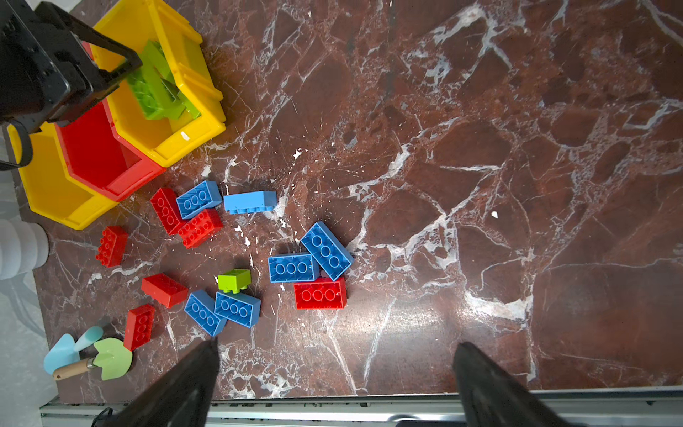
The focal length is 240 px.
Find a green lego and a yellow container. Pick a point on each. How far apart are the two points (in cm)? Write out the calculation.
Green lego: at (233, 280), depth ≈ 33.0 cm
Yellow container: at (138, 21), depth ≈ 32.6 cm
Gap across the image ≈ 35.4 cm
Depth gap = 33.0 − 32.6 = 0.4 cm
Total distance = √(gap across the image² + depth gap²) = √(35.4² + 0.4²) = 35.4 cm
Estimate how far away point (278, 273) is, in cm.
32.9
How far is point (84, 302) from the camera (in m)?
0.493
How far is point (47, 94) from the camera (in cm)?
20.5
